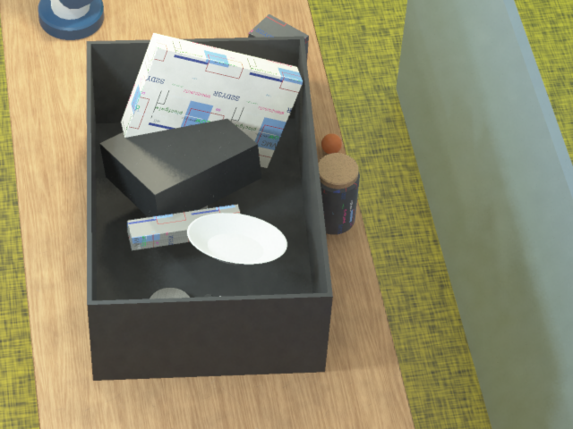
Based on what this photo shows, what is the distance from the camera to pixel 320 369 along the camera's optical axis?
3.058 metres

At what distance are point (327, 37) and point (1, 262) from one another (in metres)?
1.053

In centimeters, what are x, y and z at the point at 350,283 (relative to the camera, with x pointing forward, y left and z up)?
(318.9, -11.5, -12.5)

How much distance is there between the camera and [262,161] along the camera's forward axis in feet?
10.755

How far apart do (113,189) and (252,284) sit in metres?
0.340

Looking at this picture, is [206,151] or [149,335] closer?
[149,335]

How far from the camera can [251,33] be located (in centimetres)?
335.0

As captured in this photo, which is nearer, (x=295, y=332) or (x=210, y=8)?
(x=295, y=332)

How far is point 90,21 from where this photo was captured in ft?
11.598

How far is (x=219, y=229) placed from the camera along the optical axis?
3.069 m

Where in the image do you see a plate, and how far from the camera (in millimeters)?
(236, 239), 3056 millimeters

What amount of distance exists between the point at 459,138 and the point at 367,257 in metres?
0.635

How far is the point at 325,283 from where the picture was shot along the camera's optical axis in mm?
2933

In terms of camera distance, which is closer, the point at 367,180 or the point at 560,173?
the point at 560,173

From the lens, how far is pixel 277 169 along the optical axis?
3350 millimetres

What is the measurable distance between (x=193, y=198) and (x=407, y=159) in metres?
1.196

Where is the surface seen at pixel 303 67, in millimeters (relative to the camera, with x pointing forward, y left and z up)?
(3221, -32, 268)

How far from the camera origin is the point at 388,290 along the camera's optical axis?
3.976 m
